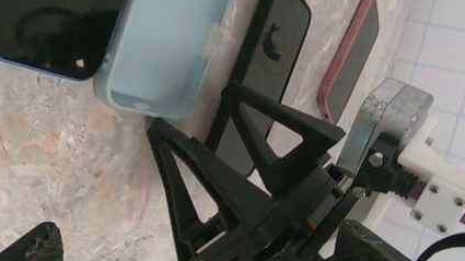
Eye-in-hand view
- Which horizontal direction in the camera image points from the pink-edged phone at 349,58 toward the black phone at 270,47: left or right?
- left
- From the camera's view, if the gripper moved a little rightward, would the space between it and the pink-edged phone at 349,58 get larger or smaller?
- smaller
